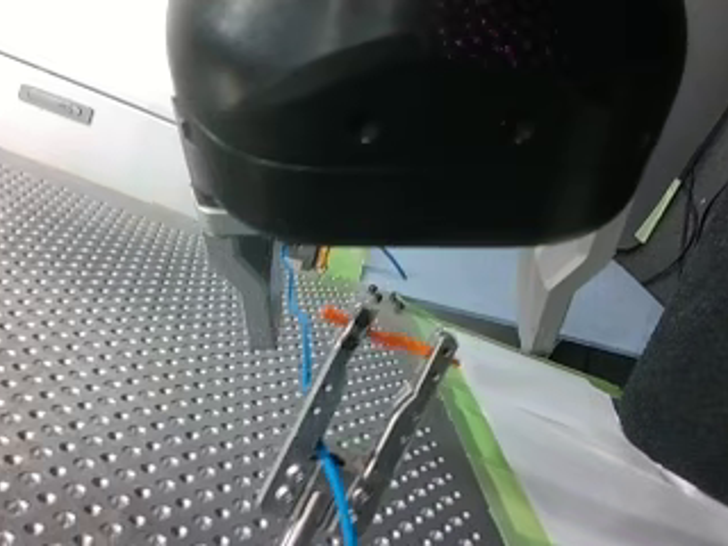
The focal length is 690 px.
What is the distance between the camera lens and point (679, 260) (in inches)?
47.28

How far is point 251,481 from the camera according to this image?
373 millimetres

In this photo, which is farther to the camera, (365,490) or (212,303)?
(212,303)

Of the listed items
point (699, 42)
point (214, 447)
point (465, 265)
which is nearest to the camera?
point (214, 447)

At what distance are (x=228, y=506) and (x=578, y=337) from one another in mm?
699

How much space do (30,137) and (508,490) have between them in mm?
978

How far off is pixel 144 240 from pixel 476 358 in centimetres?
37.9

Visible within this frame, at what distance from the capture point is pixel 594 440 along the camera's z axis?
728mm

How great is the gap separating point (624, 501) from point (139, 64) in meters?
0.989

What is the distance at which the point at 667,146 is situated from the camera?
1.261 metres

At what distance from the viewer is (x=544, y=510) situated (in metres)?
0.500

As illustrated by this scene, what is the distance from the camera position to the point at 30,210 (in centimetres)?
60.8

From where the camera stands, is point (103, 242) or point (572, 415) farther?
point (572, 415)

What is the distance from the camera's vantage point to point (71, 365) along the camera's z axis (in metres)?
0.404

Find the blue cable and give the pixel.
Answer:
(305, 326)

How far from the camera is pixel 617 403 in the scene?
87.9 cm

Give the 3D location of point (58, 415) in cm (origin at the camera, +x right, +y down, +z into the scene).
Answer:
(-15.9, 7.4, 35.6)

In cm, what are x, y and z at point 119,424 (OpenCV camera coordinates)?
(-13.2, 8.2, 37.0)
